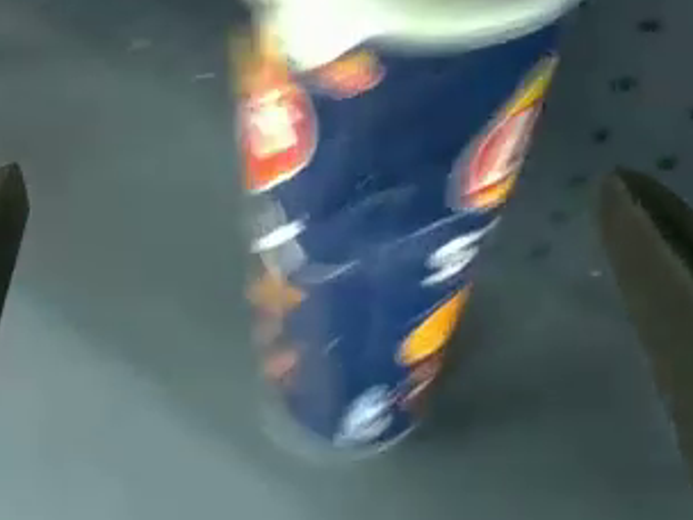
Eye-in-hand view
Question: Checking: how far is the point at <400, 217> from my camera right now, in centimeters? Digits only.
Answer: 17.6

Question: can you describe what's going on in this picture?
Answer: a blurry dark blue object with red, orange and white patches is in the middle, with a pale top. it's over a plain grey surface, and the dark tips of a gripper show at the left and right edges.

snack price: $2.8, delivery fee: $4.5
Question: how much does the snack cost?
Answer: $2.8

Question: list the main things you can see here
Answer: a colorful tapered object, two gripper fingers, a grey surface

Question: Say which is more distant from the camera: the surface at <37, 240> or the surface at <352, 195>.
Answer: surface at <37, 240>

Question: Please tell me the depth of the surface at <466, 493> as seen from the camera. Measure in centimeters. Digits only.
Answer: 30.1

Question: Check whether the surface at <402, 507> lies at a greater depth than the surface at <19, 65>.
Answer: no

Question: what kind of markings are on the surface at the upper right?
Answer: small dark spots

